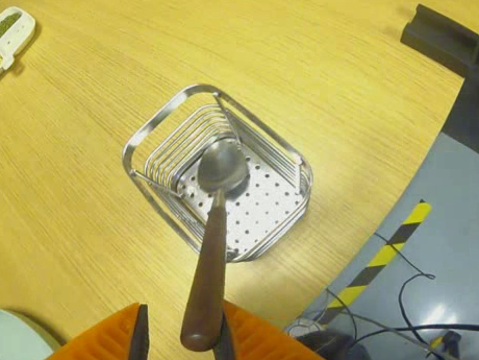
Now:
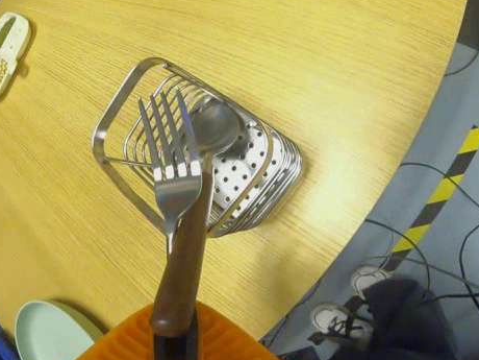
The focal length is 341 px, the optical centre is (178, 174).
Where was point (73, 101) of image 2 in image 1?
[69, 111]
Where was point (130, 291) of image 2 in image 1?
[100, 311]
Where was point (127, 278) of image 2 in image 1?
[99, 297]
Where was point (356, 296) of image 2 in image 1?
hidden
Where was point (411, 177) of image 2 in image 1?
hidden
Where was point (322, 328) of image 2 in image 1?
out of view
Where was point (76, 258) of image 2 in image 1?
[40, 270]
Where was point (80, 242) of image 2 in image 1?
[48, 254]
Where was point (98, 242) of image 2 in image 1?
[69, 257]
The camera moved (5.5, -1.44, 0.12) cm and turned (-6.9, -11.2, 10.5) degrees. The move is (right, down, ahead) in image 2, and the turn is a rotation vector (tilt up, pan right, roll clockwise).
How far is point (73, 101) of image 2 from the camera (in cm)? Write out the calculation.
Match in image 1: (69, 111)
Lens distortion: too large to triangulate
Depth ≈ 39.7 cm
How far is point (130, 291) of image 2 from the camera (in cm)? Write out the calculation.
Match in image 1: (100, 311)
Lens distortion: too large to triangulate
Depth ≈ 30.7 cm
